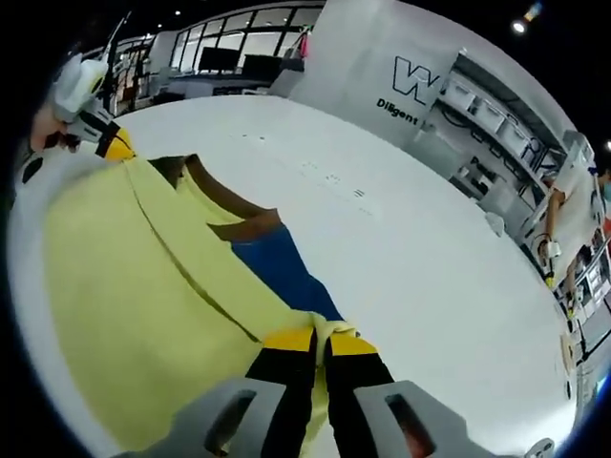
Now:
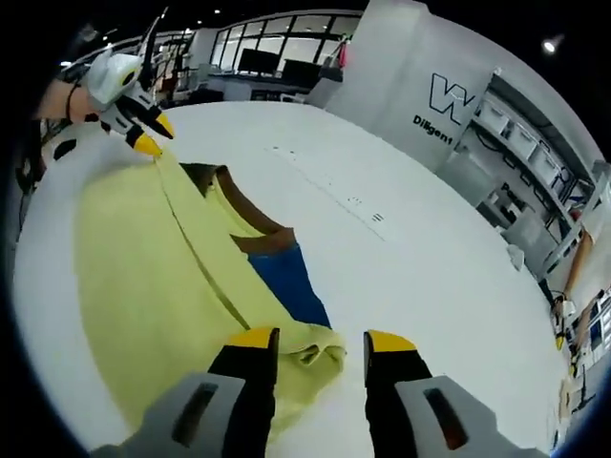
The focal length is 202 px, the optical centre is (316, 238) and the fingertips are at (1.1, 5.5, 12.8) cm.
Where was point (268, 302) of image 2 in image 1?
[263, 293]
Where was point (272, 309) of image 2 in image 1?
[269, 300]
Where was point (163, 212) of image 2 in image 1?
[134, 214]
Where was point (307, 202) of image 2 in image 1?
[285, 184]
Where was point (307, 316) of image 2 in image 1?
[306, 302]
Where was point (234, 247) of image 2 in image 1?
[215, 238]
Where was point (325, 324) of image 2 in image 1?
[327, 309]
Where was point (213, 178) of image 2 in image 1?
[183, 169]
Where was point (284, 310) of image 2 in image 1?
[279, 300]
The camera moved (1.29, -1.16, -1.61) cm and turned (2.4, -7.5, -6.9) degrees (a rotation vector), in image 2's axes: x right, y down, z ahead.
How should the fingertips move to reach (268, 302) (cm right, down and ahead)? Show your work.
Match in image 1: (263, 293)
Lens distortion: small
With the camera's turn undone = (263, 293) rotated by (-2.4, 7.5, 6.9) degrees = (283, 295)
Disparity in x = 283 - 268 = 15 px
Pixels from centre = 283 - 316 = -33 px
Depth = (focal length * move right - pixels from centre * move ahead) / disparity = (202 * 1.29 - (-33) * (-1.61)) / 15 = (260.58 - 53.13) / 15 = 207.45 / 15 = 13.8 cm
Right of the camera ~ -3.5 cm
Down from the camera ~ 4.7 cm
Offset = (right, down, depth) - fingertips = (-3.5, 4.7, 13.8) - (1.1, 5.5, 12.8) = (-4.6, -0.8, 1.0) cm
If I closed now, would that point be between the fingertips? maybe
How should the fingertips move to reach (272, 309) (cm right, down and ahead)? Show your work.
Match in image 1: (269, 300)
Lens distortion: small
With the camera's turn undone = (269, 300) rotated by (-2.4, 7.5, 6.9) degrees = (288, 303)
Disparity in x = 288 - 272 = 16 px
Pixels from centre = 288 - 316 = -28 px
Depth = (focal length * move right - pixels from centre * move ahead) / disparity = (202 * 1.29 - (-28) * (-1.61)) / 16 = (260.58 - 45.08) / 16 = 215.5 / 16 = 13.5 cm
Right of the camera ~ -3.1 cm
Down from the camera ~ 5.0 cm
Offset = (right, down, depth) - fingertips = (-3.1, 5.0, 13.5) - (1.1, 5.5, 12.8) = (-4.2, -0.5, 0.7) cm
If I closed now, would that point be between the fingertips? maybe
